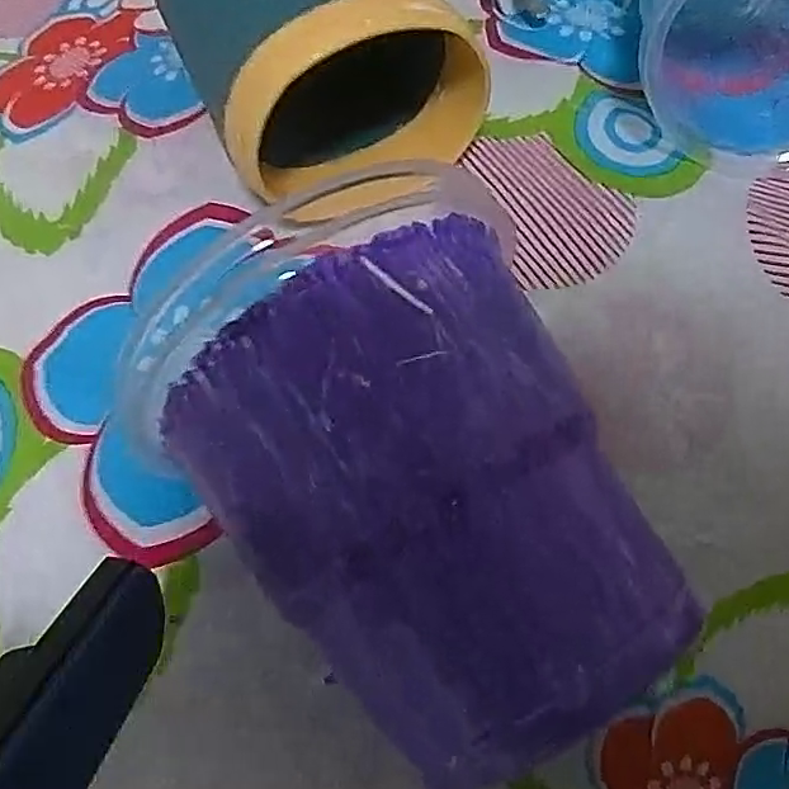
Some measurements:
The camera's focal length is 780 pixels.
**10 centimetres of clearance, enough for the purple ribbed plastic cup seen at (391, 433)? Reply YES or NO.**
YES

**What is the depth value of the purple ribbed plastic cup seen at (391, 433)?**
3.9 inches

